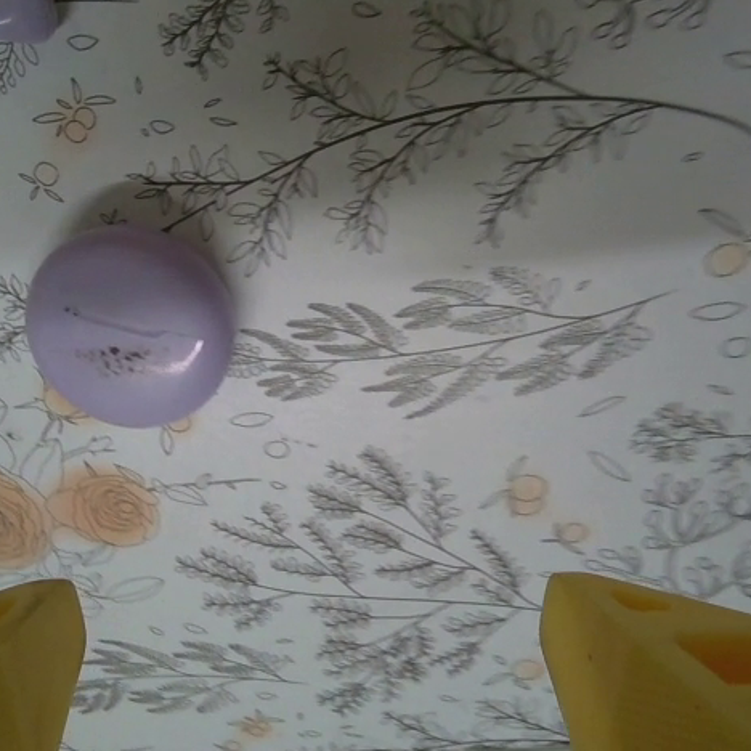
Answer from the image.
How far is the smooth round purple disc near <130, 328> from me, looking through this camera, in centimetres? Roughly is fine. That's 14 cm.
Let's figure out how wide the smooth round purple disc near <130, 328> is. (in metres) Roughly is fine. The smooth round purple disc near <130, 328>: about 0.05 m.
